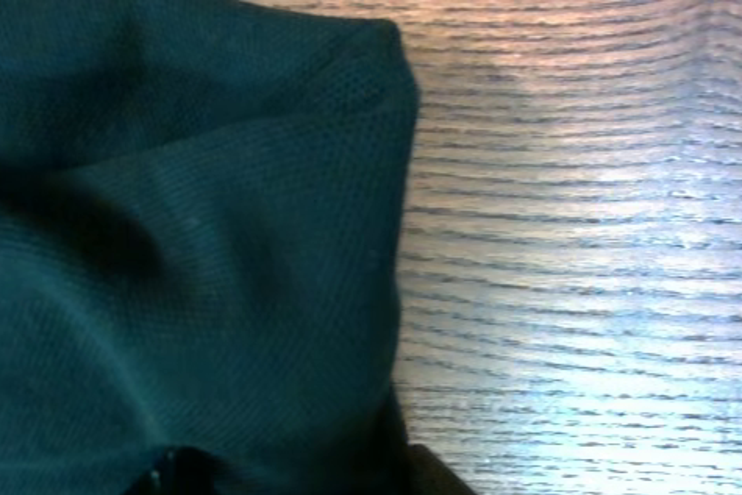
- How far to the side of the end effector does the black fabric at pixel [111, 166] lie?
- Left: 3.3 cm.
- Vertical offset of the black fabric w.r.t. gripper axis, end-effector frame.
- Up: 5.3 cm.
- find the forward offset of the black fabric from the fingertips along the tool axis
- Roughly 1.4 cm.
